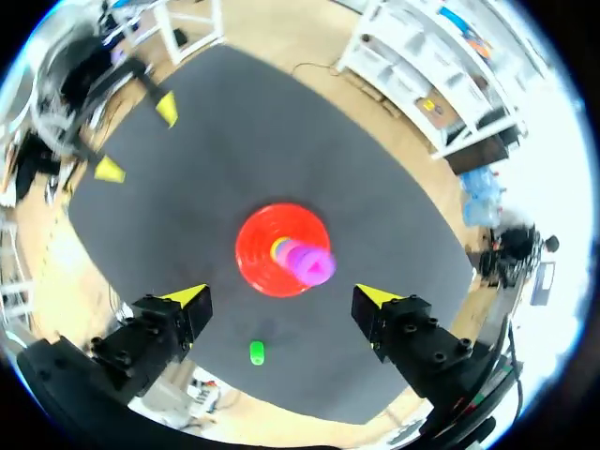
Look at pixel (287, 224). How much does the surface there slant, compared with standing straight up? 86 deg
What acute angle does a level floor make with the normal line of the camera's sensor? 78 deg
